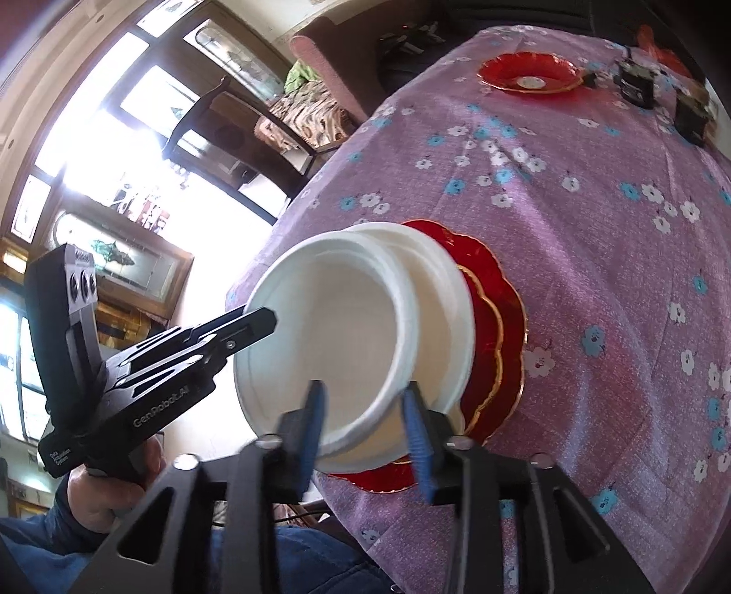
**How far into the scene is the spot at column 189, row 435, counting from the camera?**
~162.6 cm.

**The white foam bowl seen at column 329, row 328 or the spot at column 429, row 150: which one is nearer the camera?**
The white foam bowl seen at column 329, row 328.

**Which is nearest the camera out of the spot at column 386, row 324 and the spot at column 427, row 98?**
The spot at column 386, row 324.

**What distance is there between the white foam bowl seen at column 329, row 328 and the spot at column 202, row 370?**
~8.9 cm.

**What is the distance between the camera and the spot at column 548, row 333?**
~17.0 cm.

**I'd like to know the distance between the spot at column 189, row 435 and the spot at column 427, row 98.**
~224.0 cm.

